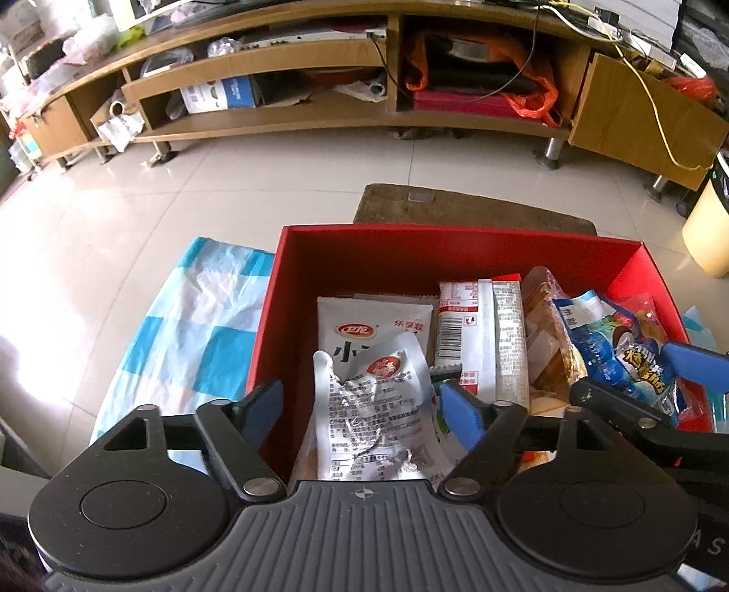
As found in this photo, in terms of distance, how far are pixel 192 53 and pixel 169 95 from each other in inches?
8.92

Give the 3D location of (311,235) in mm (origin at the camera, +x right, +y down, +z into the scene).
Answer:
(-34, -48, 218)

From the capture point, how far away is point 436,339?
21.5cm

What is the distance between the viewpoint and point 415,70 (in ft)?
1.909

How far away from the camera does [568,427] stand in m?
0.078

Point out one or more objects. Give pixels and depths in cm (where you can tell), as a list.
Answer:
- red-white packet [474, 328]: 20.8 cm
- yellow bin [709, 228]
- blue-and-white checked sheet [196, 328]: 25.3 cm
- white packet [365, 324]: 20.4 cm
- crumpled silver packet [378, 410]: 14.3 cm
- brown mat [474, 205]: 34.2 cm

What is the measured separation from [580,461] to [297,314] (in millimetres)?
185

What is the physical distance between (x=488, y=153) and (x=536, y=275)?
67.8 centimetres

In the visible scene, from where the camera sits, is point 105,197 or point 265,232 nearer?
point 265,232

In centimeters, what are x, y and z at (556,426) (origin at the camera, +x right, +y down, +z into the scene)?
(5.7, 3.5, 8.5)

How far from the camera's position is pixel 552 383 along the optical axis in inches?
7.67

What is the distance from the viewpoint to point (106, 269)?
667mm

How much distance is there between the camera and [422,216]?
0.337 metres

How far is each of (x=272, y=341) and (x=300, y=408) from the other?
0.160 feet

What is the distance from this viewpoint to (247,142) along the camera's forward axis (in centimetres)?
85.3

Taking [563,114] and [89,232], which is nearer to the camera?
[563,114]

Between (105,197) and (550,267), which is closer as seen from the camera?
(550,267)

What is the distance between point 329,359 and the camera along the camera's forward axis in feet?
0.526
